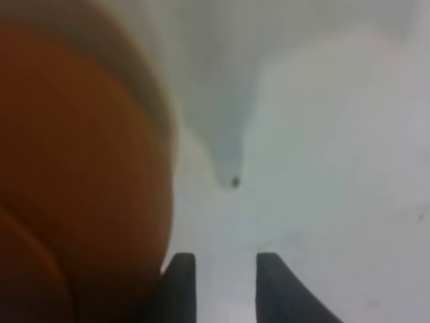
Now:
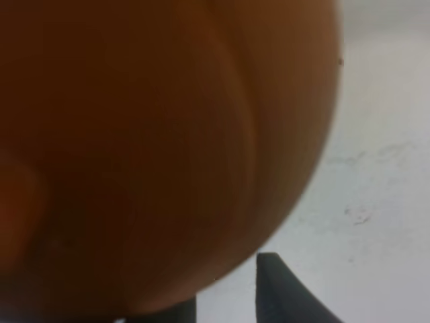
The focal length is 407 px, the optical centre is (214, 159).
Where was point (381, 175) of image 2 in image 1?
[285, 260]
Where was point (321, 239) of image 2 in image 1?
[247, 311]
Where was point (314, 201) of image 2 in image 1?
[236, 281]
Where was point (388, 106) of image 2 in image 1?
[278, 211]
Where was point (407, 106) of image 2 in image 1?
[293, 210]
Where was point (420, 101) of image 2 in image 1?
[302, 206]
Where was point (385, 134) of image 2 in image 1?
[281, 230]
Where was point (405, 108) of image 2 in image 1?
[291, 211]
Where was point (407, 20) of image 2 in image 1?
[278, 156]
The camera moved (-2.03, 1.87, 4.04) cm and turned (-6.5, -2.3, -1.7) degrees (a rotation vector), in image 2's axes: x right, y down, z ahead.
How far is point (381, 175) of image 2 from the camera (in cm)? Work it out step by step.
Same point in image 1: (285, 260)
Lens distortion: small
Without the rotation = (285, 260) rotated by (6.5, 2.3, 1.7) degrees = (298, 215)
Shift in x = 298 - 381 = -83 px
Pixels from centre = 298 - 214 = 84 px
Depth = (focal length * move right - pixels from centre * move ahead) / shift = (407 * (-2.03) - 84 * 4.04) / (-83) = (-826.21 - 339.36) / (-83) = -1165.57 / (-83) = 14.0 cm
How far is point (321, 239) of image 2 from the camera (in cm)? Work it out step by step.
Same point in image 1: (247, 311)
Lens distortion: small
Without the rotation = (247, 311) rotated by (6.5, 2.3, 1.7) degrees = (258, 262)
Shift in x = 258 - 321 = -63 px
Pixels from centre = 258 - 214 = 44 px
Depth = (focal length * move right - pixels from centre * move ahead) / shift = (407 * (-2.03) - 44 * 4.04) / (-63) = (-826.21 - 177.76) / (-63) = -1003.97 / (-63) = 15.9 cm
